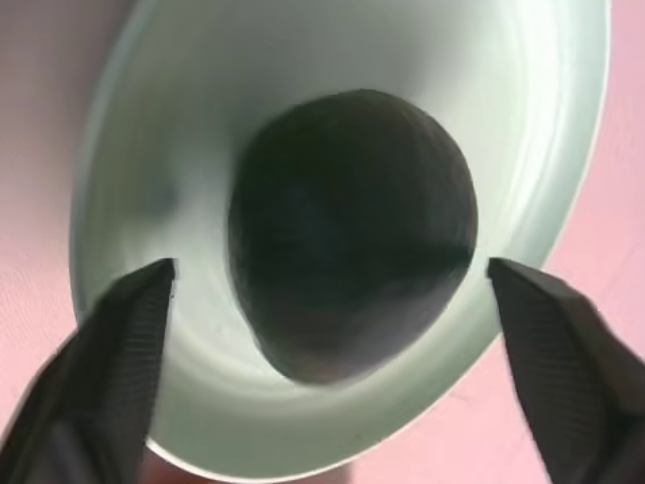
<question>In terms of distance to the camera, which is greater: the spot at column 61, row 37 or the spot at column 541, row 107?</question>
<answer>spot at column 541, row 107</answer>
<question>In this picture, how far from the camera is the spot at column 329, row 235, in mm? Number only.</question>
<answer>122</answer>
<question>How far is the spot at column 528, row 325 from me, looking through this camera, in mm? Number only.</question>
<answer>110</answer>
<question>Okay, the spot at column 421, row 387 versus the spot at column 191, row 20: which one's closer to the camera?</question>
<answer>spot at column 191, row 20</answer>
